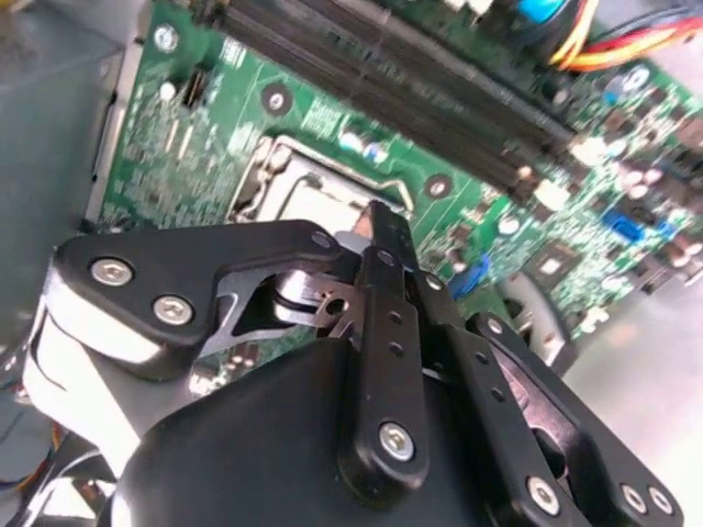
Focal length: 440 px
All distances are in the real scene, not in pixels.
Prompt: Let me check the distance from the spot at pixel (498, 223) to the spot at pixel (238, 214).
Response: It's about 11.6 centimeters.

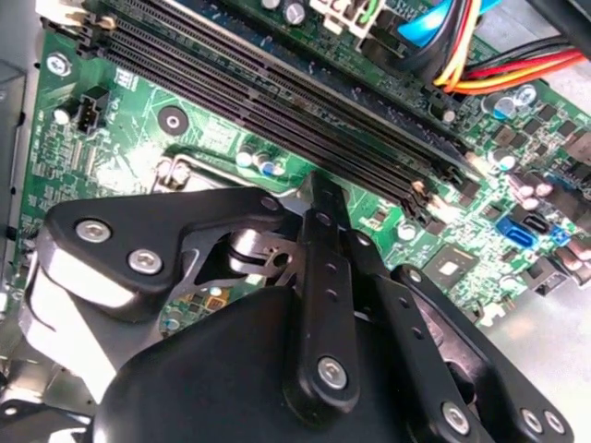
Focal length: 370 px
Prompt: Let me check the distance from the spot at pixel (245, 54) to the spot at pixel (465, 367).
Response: It's about 12.0 centimeters.

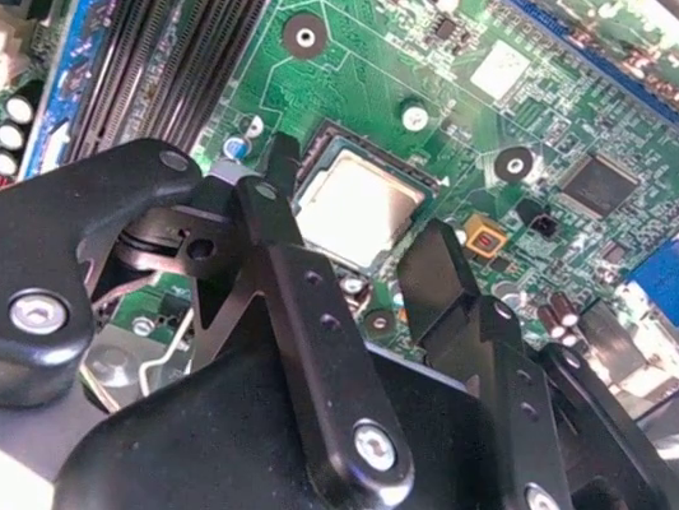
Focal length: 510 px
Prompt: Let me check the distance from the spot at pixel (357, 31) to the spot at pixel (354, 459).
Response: It's about 10.8 centimeters.

